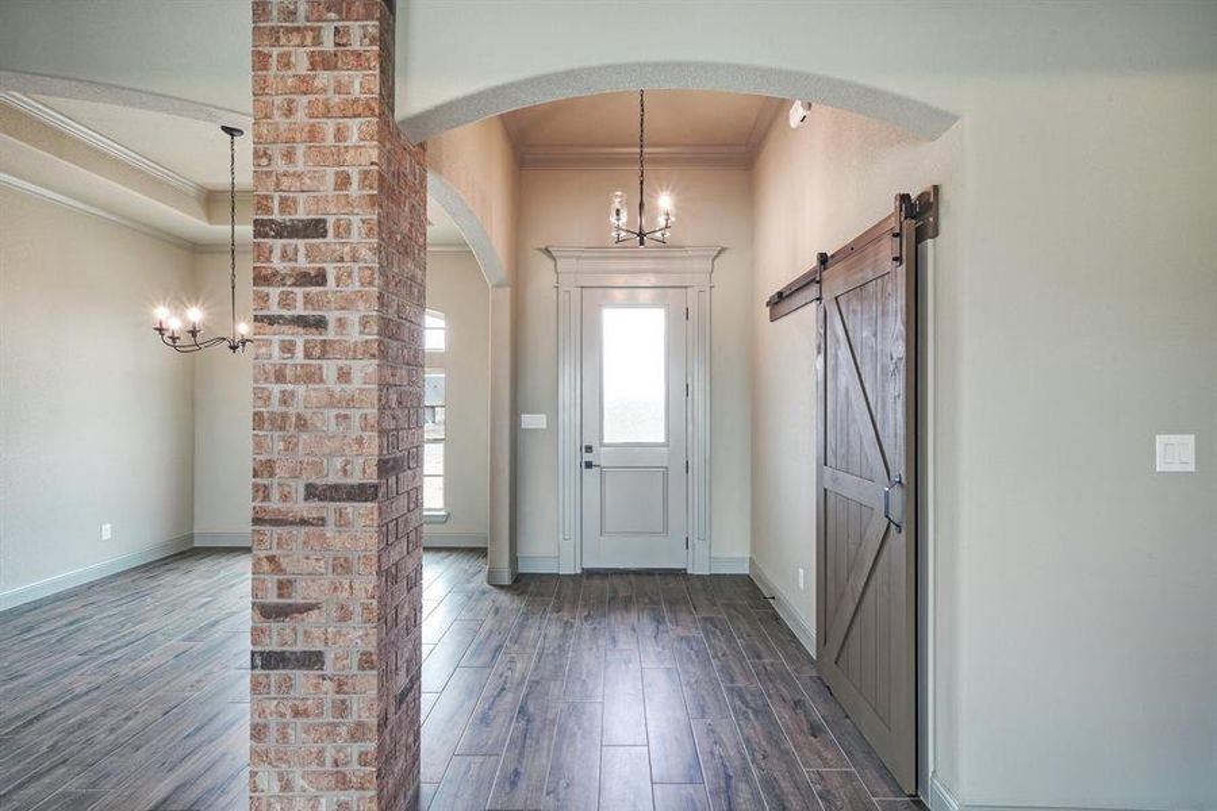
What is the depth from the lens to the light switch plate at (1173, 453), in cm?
201.2
